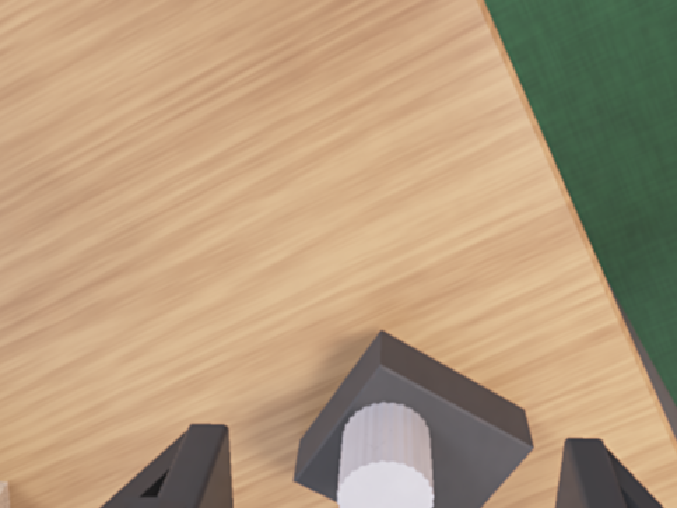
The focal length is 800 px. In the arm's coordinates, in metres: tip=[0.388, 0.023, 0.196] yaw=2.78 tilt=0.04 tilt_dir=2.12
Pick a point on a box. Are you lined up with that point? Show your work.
Box: at (452, 417)
Where the gripper would land: (394, 179)
Gap right in the image ≈ 0.023 m
Gap up in the image ≈ -0.075 m
Image right, in the arm's axes = (cos(yaw), sin(yaw)) = (cos(2.78), sin(2.78)) = (-0.935, 0.354)
Image up, in the arm's axes = (-sin(yaw), cos(yaw)) = (-0.354, -0.935)
Move = gap right * image right + gap up * image up = 0.023 * (-0.935, 0.354) + (-0.075) * (-0.354, -0.935) = (0.005, 0.078) m
Target = tip + move = (0.388, 0.023) + (0.005, 0.078) = (0.393, 0.101) m
Length of the move = sqrt(0.005^2 + 0.078^2) = 0.078 m
Lined up (within 0.02 m)? 0.078 >= 0.02, so no
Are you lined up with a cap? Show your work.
Cap: at (385, 470)
Where the gripper would land: (394, 179)
Gap right in the image ≈ 0.001 m
Gap up in the image ≈ -0.073 m
Image right, in the arm's axes = (cos(yaw), sin(yaw)) = (cos(2.78), sin(2.78)) = (-0.935, 0.354)
Image up, in the arm's axes = (-sin(yaw), cos(yaw)) = (-0.354, -0.935)
Move = gap right * image right + gap up * image up = 0.001 * (-0.935, 0.354) + (-0.073) * (-0.354, -0.935) = (0.025, 0.069) m
Target = tip + move = (0.388, 0.023) + (0.025, 0.069) = (0.413, 0.092) m
Length of the move = sqrt(0.025^2 + 0.069^2) = 0.073 m
Lined up (within 0.02 m)? 0.073 >= 0.02, so no
